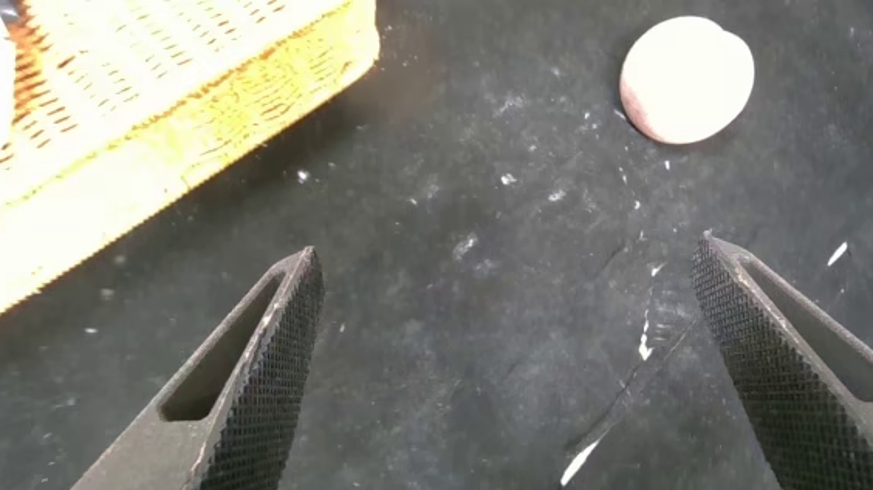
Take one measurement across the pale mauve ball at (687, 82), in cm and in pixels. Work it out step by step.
Actual size: about 6.9 cm
Endpoints: (630, 49), (738, 112)
Size in the image = sqrt((738 - 630)^2 + (112 - 49)^2) = 125 px
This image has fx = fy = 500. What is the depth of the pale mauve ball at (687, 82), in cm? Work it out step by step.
Depth = focal length * actual size / size in the image = 500 * 6.9 / 125 = 27.6 cm
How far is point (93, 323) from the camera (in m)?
0.219
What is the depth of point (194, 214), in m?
0.239
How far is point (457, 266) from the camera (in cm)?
25.8
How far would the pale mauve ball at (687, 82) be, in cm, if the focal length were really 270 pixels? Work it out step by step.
Depth = focal length * actual size / size in the image = 270 * 6.9 / 125 = 14.9 cm
